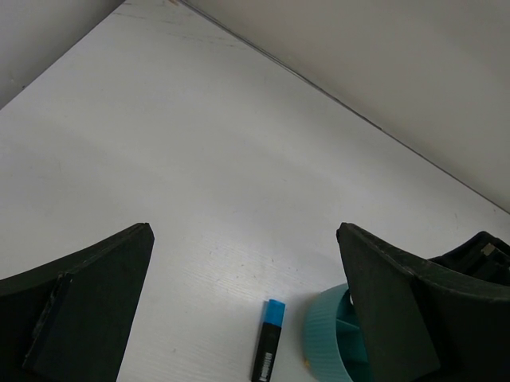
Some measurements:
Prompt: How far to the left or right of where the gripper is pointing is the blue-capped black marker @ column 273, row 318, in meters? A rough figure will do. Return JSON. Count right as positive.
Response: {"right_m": 0.03}

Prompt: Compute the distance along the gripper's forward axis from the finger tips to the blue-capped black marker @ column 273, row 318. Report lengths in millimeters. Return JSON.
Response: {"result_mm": 53}

